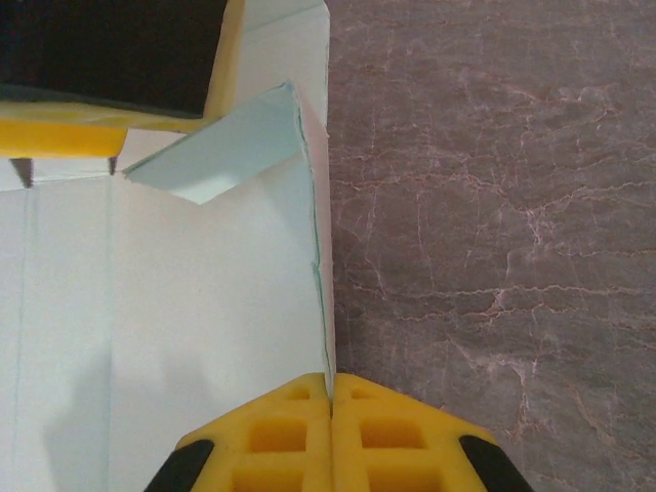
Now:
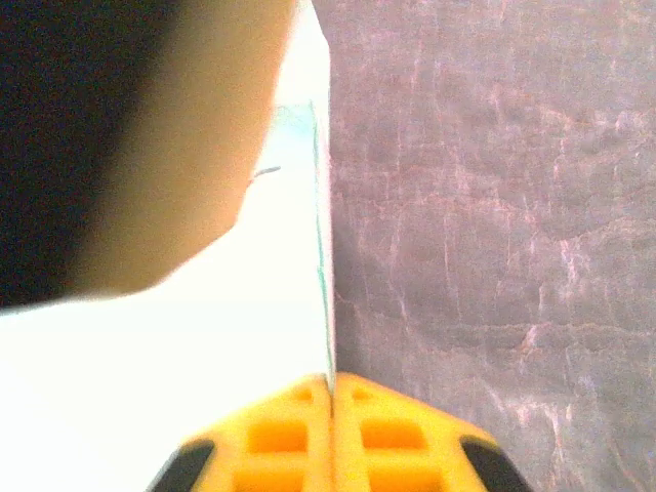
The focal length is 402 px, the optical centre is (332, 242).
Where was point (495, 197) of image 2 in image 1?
[465, 173]
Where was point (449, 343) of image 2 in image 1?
[423, 310]
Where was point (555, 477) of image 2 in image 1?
[522, 425]
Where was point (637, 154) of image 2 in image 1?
[598, 126]
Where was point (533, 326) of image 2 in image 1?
[502, 290]
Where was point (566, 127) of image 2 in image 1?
[531, 105]
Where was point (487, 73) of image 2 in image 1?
[456, 57]
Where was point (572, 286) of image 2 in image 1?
[537, 252]
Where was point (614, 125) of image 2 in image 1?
[577, 100]
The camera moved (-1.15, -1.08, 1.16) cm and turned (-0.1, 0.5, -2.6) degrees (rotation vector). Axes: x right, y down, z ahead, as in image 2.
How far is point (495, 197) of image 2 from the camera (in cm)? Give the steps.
Match in image 1: (465, 173)
Lens distortion: small
With the camera's turn undone = (465, 173) rotated by (0.1, -0.5, 2.6) degrees = (464, 178)
Shift in x = 464 - 495 = -31 px
Pixels from centre = 464 - 332 = 132 px
Depth = (focal length × move right - pixels from centre × move ahead) / shift = (402 × (-1.15) - 132 × 1.16) / (-31) = (-462.3 - 153.12) / (-31) = -615.42 / (-31) = 19.9 cm
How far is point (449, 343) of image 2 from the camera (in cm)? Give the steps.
Match in image 1: (423, 310)
Lens distortion: small
With the camera's turn undone = (423, 310) rotated by (0.1, -0.5, 2.6) degrees = (416, 313)
Shift in x = 416 - 449 = -33 px
Pixels from centre = 416 - 332 = 84 px
Depth = (focal length × move right - pixels from centre × move ahead) / shift = (402 × (-1.15) - 84 × 1.16) / (-33) = (-462.3 - 97.44) / (-33) = -559.74 / (-33) = 17.0 cm
